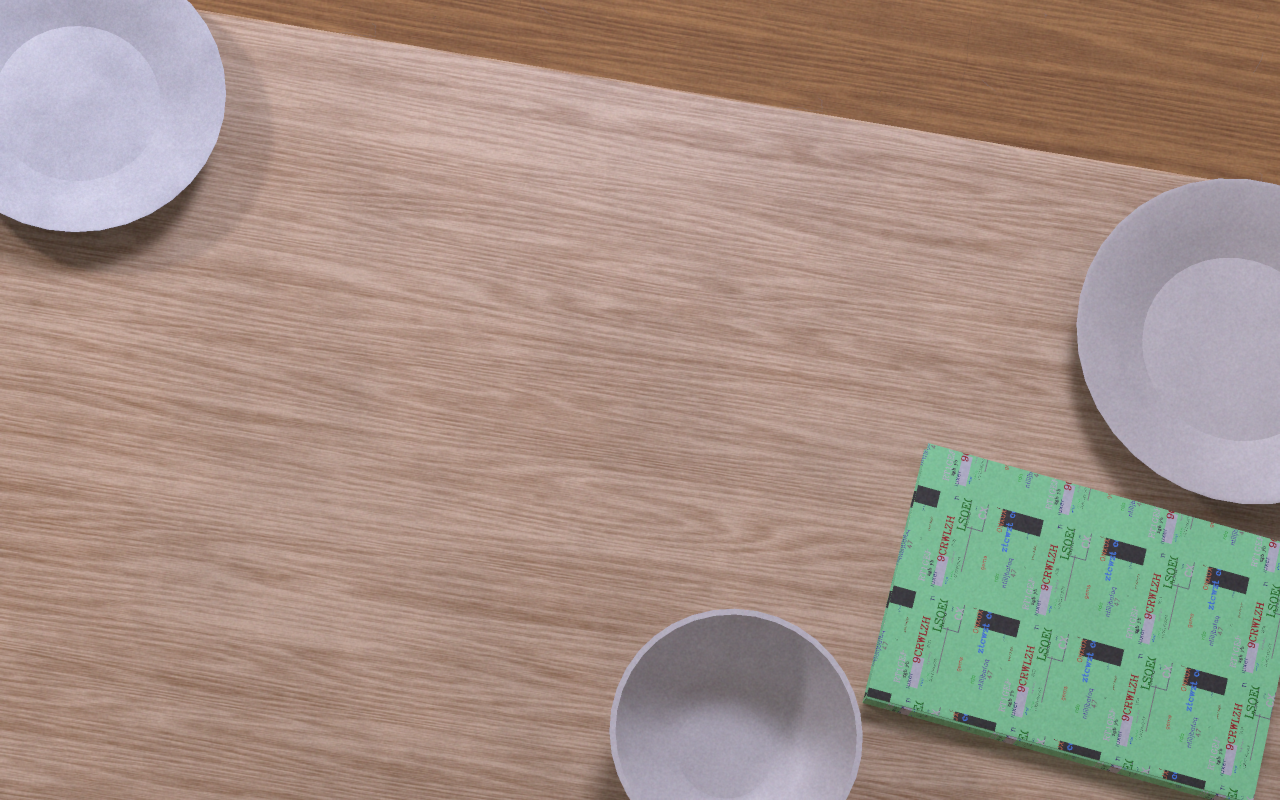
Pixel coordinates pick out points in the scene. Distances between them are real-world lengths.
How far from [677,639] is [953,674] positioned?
0.484 feet

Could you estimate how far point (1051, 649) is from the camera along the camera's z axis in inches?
80.80

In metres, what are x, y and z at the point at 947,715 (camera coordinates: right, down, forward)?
(0.158, 0.162, 2.036)

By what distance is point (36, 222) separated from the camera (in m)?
2.048

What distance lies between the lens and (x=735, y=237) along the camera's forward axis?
2112mm

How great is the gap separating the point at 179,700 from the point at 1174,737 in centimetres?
51.0

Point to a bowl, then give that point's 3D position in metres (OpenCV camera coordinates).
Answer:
(735, 714), at (0.049, 0.161, 2.032)

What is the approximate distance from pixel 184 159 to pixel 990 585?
475mm

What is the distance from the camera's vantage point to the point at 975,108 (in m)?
2.843

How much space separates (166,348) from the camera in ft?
6.754

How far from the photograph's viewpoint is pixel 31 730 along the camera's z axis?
78.47 inches

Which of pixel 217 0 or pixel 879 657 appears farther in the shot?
pixel 217 0

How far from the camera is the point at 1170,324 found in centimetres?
212.1

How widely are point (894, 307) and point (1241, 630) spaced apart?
24.9 cm

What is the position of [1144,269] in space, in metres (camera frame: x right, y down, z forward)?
(0.270, -0.070, 2.122)

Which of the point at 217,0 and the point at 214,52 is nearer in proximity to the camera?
the point at 214,52

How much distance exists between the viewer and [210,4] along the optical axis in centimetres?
280.1
